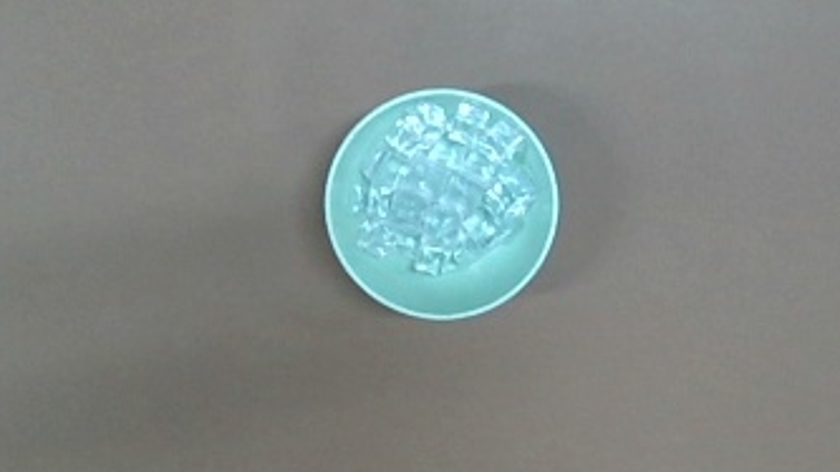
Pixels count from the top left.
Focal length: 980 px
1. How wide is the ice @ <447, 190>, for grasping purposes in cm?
9.5cm.
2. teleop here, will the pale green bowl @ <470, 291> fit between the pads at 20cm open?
Yes.
